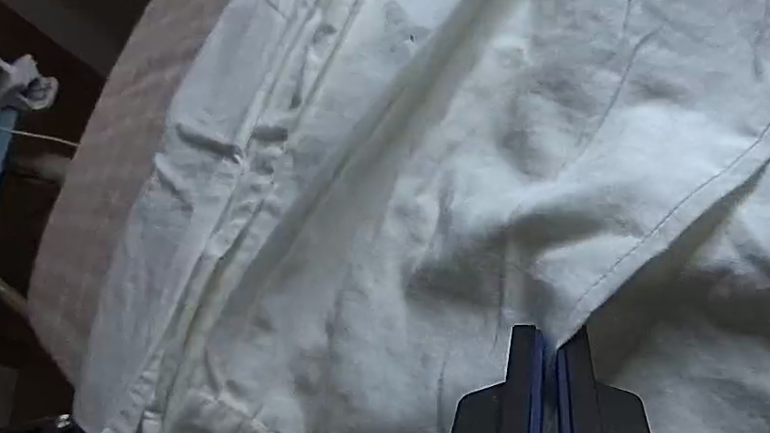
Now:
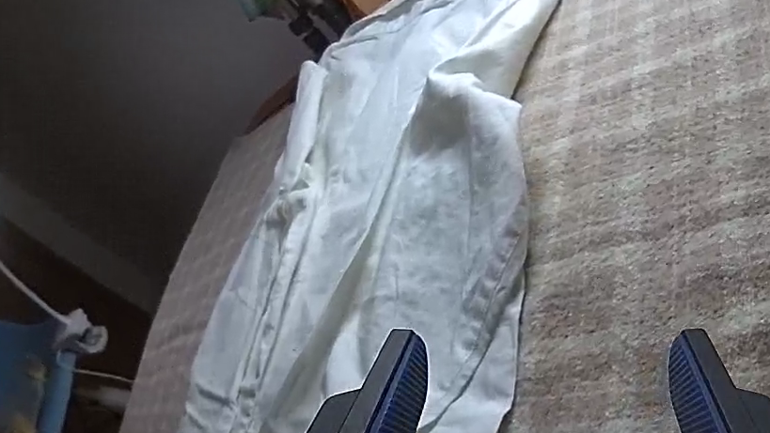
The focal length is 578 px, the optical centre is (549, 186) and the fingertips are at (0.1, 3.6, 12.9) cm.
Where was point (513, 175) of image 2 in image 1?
out of view
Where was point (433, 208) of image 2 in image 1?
out of view
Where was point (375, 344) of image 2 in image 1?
[589, 43]
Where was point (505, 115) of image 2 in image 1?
out of view
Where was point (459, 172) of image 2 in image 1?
out of view
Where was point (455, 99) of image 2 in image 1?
out of view
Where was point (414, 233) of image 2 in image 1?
out of view
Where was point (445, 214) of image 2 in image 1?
out of view
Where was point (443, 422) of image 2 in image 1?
out of view
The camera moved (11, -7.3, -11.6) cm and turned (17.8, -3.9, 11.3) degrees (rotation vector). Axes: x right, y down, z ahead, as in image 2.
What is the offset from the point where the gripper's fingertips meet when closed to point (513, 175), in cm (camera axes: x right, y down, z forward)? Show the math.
Match in image 1: out of view, so can't triangulate
Estimated depth ≈ 29.0 cm
Right of the camera = (x − centre x) × depth ÷ focal length = (513 − 549) × 29.0 ÷ 578 = -1.8 cm
Down from the camera = (y − centre y) × depth ÷ focal length = (175 − 186) × 29.0 ÷ 578 = -0.6 cm
Offset = (right, down, depth) − fingertips = (-1.8, -0.6, 29.0) − (0.1, 3.6, 12.9) = (-1.9, -4.2, 16.1) cm
Would the fingertips close on that exact spot? no
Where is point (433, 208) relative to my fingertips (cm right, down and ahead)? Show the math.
Match in image 1: out of view, so can't triangulate
Estimated depth ≈ 31.2 cm
Right of the camera = (x − centre x) × depth ÷ focal length = (433 − 549) × 31.2 ÷ 578 = -6.3 cm
Down from the camera = (y − centre y) × depth ÷ focal length = (208 − 186) × 31.2 ÷ 578 = 1.2 cm
Offset = (right, down, depth) − fingertips = (-6.3, 1.2, 31.2) − (0.1, 3.6, 12.9) = (-6.4, -2.4, 18.3) cm
Would the fingertips close on that exact spot? no
